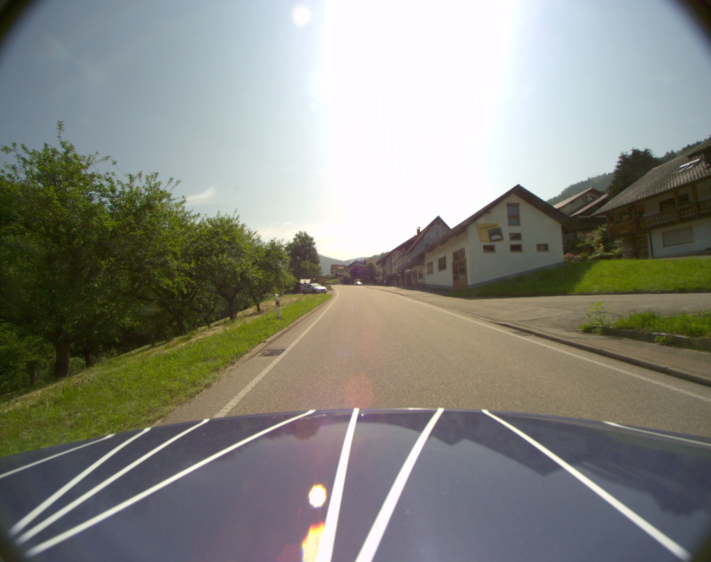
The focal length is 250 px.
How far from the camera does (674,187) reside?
20.0 metres

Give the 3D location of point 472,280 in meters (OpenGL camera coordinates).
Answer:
(9.99, 0.32, -21.65)

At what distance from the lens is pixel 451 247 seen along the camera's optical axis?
25.6 m

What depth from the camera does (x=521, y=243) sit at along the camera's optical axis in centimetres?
2202

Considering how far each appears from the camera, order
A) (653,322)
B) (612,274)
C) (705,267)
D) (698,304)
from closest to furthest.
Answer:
(653,322) → (698,304) → (705,267) → (612,274)

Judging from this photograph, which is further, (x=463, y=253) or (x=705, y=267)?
(x=463, y=253)

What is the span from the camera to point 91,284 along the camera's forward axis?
7.12 meters

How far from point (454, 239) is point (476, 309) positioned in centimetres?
1422

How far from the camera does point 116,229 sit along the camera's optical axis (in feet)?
20.7

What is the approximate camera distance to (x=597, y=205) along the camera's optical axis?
47.2 meters

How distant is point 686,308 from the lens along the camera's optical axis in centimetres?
681

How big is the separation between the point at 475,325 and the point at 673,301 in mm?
6771

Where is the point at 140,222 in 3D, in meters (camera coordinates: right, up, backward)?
(-6.01, 1.71, -6.94)

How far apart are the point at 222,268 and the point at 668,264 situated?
22.4m

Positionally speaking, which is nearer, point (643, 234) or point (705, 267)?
point (705, 267)

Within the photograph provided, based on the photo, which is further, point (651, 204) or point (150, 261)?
point (651, 204)

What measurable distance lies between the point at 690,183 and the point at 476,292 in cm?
1835

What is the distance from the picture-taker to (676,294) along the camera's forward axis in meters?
10.3

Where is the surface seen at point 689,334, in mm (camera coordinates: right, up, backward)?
(6397, -972, -4806)

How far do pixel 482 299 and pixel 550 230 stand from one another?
12.3 meters

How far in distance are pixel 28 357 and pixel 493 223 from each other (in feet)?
102

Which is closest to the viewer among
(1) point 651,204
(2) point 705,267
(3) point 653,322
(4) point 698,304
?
(3) point 653,322

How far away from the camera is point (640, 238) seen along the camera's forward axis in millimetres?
24154
